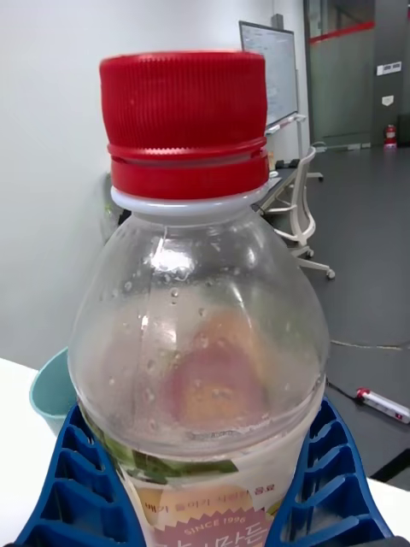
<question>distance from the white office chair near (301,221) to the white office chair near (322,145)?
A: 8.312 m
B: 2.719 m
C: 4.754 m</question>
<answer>C: 4.754 m</answer>
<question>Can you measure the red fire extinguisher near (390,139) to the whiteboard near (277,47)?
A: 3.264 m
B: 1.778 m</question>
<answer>A: 3.264 m</answer>
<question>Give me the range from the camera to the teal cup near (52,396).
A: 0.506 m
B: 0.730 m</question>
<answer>A: 0.506 m</answer>
